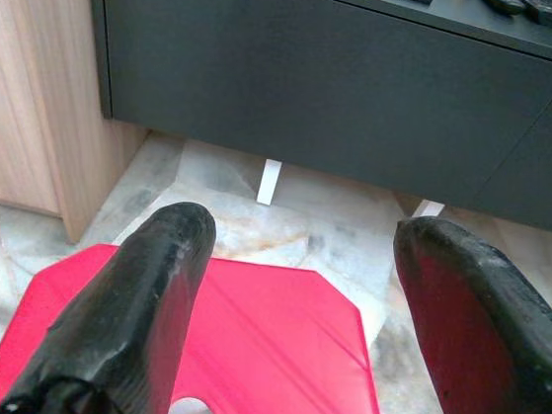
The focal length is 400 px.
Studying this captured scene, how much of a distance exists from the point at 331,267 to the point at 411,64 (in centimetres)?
46.7

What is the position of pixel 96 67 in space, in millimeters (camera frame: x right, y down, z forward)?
(-322, -250, 701)

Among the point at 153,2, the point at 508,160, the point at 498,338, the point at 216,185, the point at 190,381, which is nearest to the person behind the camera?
the point at 498,338

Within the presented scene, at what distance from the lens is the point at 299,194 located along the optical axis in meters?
1.063

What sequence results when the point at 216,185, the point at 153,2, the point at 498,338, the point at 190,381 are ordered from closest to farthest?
1. the point at 498,338
2. the point at 190,381
3. the point at 153,2
4. the point at 216,185

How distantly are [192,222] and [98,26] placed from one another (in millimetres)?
697

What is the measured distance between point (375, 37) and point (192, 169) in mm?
585

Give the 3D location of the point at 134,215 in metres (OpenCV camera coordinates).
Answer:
(-0.319, 0.019, 0.893)

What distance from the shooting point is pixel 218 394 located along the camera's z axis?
0.261 metres

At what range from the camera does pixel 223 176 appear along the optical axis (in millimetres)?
1046

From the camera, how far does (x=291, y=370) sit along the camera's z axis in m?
0.285

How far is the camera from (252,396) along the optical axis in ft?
0.872

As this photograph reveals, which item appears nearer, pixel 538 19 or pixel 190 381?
pixel 190 381

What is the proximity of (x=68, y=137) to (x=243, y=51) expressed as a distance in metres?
0.331

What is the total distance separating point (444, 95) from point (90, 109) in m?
0.627

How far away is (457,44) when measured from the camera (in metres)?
0.616

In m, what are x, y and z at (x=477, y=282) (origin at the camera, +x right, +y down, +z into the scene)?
(0.035, 0.013, 0.070)

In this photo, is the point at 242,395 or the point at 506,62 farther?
the point at 506,62

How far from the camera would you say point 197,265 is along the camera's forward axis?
89 millimetres

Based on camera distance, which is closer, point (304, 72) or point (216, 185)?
point (304, 72)

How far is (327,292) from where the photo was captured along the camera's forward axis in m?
0.344

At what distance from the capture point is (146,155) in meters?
1.033
